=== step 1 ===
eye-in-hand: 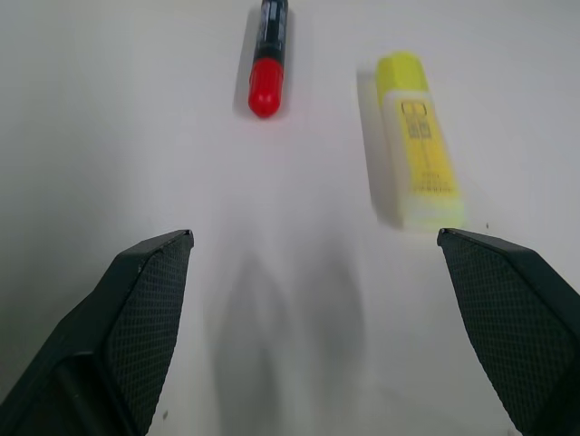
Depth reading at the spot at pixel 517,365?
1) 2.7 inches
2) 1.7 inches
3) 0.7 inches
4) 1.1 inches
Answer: 1
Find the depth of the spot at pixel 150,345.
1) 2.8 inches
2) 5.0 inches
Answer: 1
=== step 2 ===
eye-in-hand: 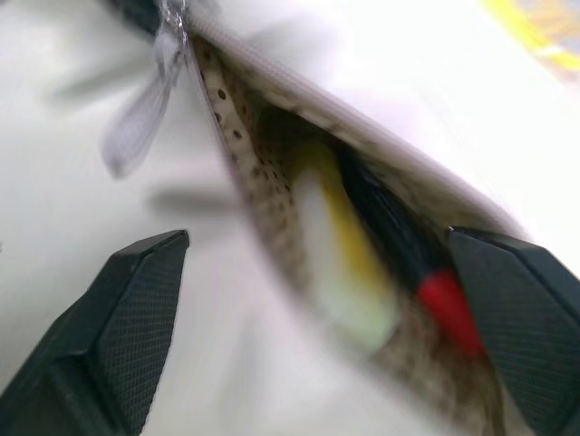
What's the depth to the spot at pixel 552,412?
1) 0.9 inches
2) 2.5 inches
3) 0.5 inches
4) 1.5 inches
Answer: 2
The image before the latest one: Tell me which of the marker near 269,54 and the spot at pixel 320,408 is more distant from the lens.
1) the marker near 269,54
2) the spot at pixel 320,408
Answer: 1
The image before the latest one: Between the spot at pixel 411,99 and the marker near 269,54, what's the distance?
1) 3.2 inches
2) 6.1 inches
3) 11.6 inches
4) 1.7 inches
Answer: 1
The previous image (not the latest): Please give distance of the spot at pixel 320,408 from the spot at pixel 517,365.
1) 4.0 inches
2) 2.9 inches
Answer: 2
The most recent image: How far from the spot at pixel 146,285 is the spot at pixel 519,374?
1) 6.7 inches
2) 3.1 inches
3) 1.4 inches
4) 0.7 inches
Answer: 2
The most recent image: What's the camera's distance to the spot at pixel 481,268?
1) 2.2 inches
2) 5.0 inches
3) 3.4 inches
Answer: 3
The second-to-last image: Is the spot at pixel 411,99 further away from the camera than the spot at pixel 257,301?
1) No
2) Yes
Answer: 2
